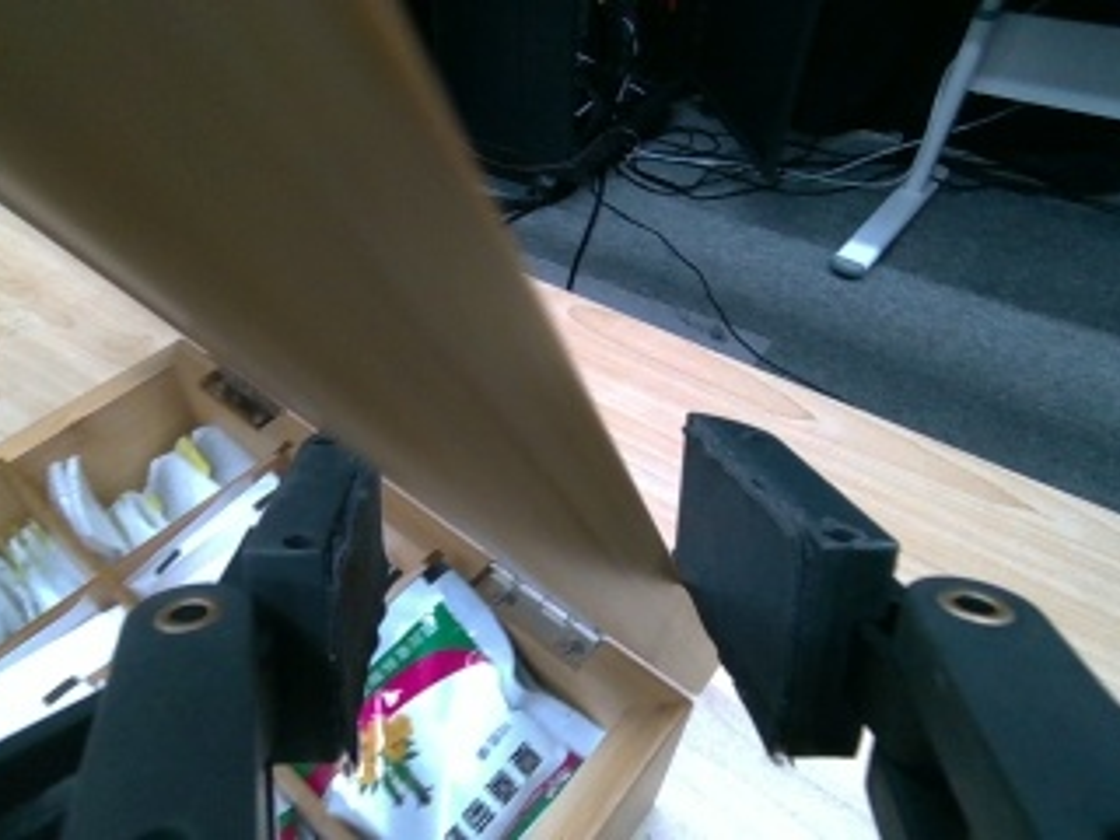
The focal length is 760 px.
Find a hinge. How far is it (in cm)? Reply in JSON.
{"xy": [568, 638], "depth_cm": 20.4}
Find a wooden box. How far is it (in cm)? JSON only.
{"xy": [173, 393], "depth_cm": 29.5}
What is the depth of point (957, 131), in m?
1.74
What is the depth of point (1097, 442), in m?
1.20
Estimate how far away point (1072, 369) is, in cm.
131.8
